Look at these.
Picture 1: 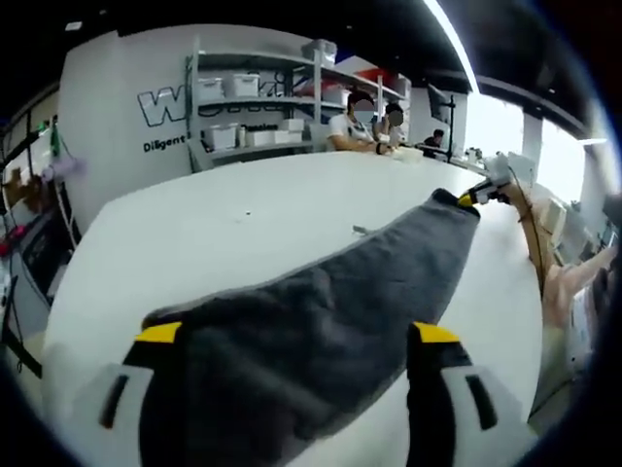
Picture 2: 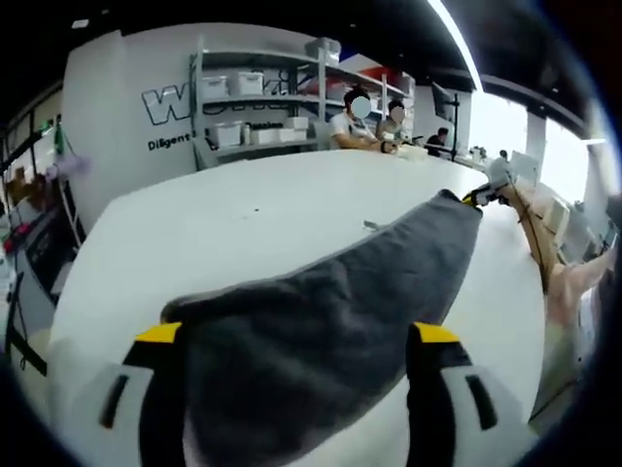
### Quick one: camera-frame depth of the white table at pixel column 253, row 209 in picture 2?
I'd estimate 42.9 cm.

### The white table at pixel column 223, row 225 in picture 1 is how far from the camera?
Its depth is about 37.9 cm.

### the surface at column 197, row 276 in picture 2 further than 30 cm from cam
Nope.

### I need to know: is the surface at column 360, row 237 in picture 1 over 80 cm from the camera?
Nope.

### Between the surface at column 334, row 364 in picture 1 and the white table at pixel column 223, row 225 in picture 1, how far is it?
About 33.0 cm.

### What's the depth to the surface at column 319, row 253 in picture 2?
Depth: 29.7 cm.

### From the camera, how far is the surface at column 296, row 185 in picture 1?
The camera is 59.1 cm from the surface at column 296, row 185 in picture 1.

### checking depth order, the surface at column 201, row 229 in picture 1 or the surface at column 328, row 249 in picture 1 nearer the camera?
The surface at column 328, row 249 in picture 1.

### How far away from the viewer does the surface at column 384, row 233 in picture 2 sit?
The depth is 30.2 cm.

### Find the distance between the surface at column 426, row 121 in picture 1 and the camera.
426.1 cm, roughly.

